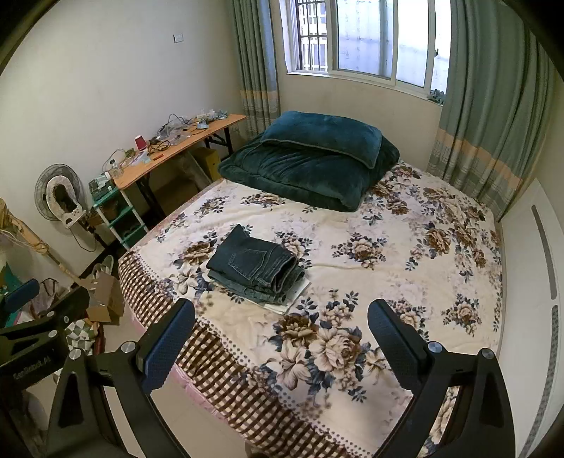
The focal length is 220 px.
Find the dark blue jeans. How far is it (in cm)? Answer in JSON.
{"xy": [257, 269], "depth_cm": 67.1}
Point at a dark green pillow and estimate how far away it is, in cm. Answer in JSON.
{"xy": [335, 134], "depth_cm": 106.8}
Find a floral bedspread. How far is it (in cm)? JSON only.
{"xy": [304, 382], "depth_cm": 57.5}
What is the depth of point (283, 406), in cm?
52.2
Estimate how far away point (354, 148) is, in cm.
102.0
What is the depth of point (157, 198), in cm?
176.6
